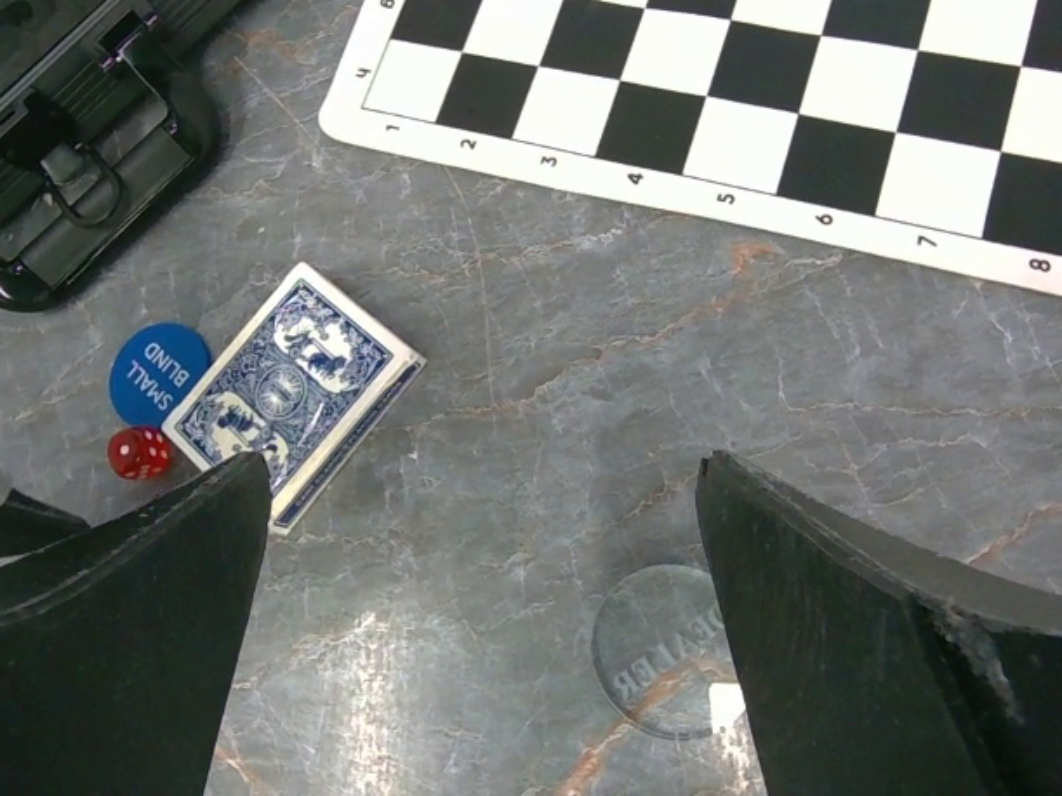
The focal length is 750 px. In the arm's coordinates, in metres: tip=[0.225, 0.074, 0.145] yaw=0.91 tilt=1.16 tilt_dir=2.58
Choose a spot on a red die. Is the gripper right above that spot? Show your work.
Red die: pixel (138, 447)
Spot straight below the gripper: (565, 521)
Error right in the image ≈ -0.172 m
Error up in the image ≈ 0.031 m
Image right, in the arm's axes = (cos(yaw), sin(yaw)) = (cos(0.91), sin(0.91)) = (0.614, 0.790)
Image up, in the arm's axes = (-sin(yaw), cos(yaw)) = (-0.790, 0.614)
Move = error right × image right + error up × image up = -0.172 × (0.614, 0.790) + 0.031 × (-0.790, 0.614) = (-0.130, -0.117) m
Target = tip + move = (0.225, 0.074) + (-0.130, -0.117) = (0.095, -0.043) m
Distance to move = √((-0.130)² + (-0.117)²) = 0.175 m
Lined up (within 0.02 m)? 0.175 ≥ 0.02, so no
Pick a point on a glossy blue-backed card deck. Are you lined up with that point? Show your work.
Glossy blue-backed card deck: pixel (296, 391)
Spot straight below the gripper: (565, 521)
Error right in the image ≈ -0.102 m
Error up in the image ≈ 0.050 m
Image right, in the arm's axes = (cos(yaw), sin(yaw)) = (cos(0.91), sin(0.91)) = (0.614, 0.790)
Image up, in the arm's axes = (-sin(yaw), cos(yaw)) = (-0.790, 0.614)
Move = error right × image right + error up × image up = -0.102 × (0.614, 0.790) + 0.050 × (-0.790, 0.614) = (-0.102, -0.050) m
Target = tip + move = (0.225, 0.074) + (-0.102, -0.050) = (0.123, 0.024) m
Distance to move = √((-0.102)² + (-0.050)²) = 0.114 m
Lined up (within 0.02 m)? 0.114 ≥ 0.02, so no
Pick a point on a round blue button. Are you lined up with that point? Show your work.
Round blue button: pixel (164, 360)
Spot straight below the gripper: (565, 521)
Error right in the image ≈ -0.173 m
Error up in the image ≈ 0.072 m
Image right, in the arm's axes = (cos(yaw), sin(yaw)) = (cos(0.91), sin(0.91)) = (0.614, 0.790)
Image up, in the arm's axes = (-sin(yaw), cos(yaw)) = (-0.790, 0.614)
Move = error right × image right + error up × image up = -0.173 × (0.614, 0.790) + 0.072 × (-0.790, 0.614) = (-0.163, -0.092) m
Target = tip + move = (0.225, 0.074) + (-0.163, -0.092) = (0.062, -0.018) m
Distance to move = √((-0.163)² + (-0.092)²) = 0.187 m
Lined up (within 0.02 m)? 0.187 ≥ 0.02, so no
